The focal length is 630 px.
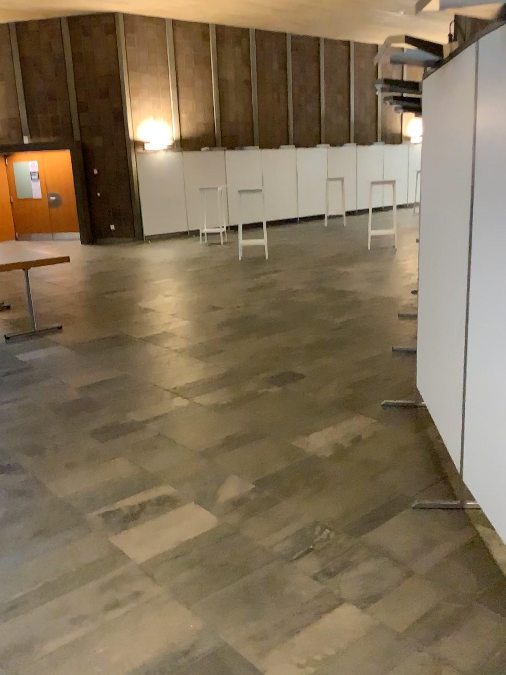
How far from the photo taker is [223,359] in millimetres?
4962

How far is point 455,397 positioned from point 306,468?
2.71 feet

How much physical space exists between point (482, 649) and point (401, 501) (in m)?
0.92

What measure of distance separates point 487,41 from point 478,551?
1898 mm

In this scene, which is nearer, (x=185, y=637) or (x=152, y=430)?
(x=185, y=637)

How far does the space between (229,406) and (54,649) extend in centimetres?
214

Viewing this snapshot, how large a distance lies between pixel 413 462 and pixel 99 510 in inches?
62.7

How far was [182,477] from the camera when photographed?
10.6 ft

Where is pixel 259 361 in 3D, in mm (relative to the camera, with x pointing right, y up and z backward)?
(49, -188, -4859)

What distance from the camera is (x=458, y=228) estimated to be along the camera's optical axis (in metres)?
2.99

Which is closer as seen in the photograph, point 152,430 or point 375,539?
point 375,539

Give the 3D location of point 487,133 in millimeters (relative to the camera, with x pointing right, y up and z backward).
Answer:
(841, 731, -2260)

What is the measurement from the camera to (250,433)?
3695 millimetres

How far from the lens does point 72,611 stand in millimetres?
2261

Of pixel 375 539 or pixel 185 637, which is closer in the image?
pixel 185 637

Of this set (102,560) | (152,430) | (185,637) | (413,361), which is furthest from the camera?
(413,361)

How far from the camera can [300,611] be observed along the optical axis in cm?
224

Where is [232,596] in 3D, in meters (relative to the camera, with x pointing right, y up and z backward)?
(-0.07, -0.95, -2.32)

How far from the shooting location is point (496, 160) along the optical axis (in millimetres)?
2220

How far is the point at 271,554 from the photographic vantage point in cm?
256

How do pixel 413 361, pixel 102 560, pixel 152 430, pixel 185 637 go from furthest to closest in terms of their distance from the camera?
1. pixel 413 361
2. pixel 152 430
3. pixel 102 560
4. pixel 185 637

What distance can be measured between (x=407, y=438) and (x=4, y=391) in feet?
9.54

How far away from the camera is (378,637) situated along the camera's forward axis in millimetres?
2095
